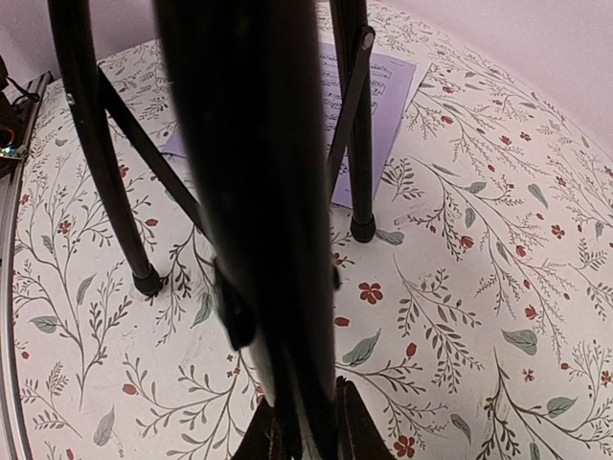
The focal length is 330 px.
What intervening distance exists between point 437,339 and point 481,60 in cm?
48.1

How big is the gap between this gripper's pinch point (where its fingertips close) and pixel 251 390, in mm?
103

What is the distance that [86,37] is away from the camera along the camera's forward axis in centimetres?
8.6

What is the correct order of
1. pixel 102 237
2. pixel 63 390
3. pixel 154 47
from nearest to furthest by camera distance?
pixel 63 390, pixel 102 237, pixel 154 47

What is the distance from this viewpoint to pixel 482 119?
340 millimetres

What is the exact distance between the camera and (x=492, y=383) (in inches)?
6.95

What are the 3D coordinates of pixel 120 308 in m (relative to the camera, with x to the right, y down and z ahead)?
(-0.135, 0.058, 0.204)

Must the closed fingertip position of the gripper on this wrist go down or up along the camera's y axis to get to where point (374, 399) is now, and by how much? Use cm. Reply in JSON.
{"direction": "down", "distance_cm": 5.1}

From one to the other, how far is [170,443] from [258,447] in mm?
144

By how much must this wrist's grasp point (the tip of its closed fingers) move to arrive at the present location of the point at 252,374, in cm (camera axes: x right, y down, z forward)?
(-3.5, 3.7, 9.1)

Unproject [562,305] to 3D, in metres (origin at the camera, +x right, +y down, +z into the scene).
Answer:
(0.209, 0.063, 0.206)

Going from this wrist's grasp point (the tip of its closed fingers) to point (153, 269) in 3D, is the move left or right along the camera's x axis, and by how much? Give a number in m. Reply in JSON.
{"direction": "left", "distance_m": 0.105}

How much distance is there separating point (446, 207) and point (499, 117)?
19.4cm

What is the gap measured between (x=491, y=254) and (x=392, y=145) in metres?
0.140

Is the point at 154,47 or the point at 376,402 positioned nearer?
the point at 376,402

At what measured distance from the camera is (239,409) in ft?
0.561

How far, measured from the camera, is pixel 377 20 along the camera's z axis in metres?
0.519

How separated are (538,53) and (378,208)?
1.420 ft

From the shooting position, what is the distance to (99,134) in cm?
11.8

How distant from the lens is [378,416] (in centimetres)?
16.9

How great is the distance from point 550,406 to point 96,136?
31.3cm

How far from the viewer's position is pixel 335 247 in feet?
0.775

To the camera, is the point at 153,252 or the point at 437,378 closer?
the point at 437,378

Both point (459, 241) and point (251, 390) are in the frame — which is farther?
point (459, 241)

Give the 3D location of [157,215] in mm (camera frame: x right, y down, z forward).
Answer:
(-125, -11, 252)

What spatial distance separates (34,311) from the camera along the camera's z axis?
19.5 cm

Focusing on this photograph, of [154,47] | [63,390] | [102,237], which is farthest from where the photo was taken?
[154,47]
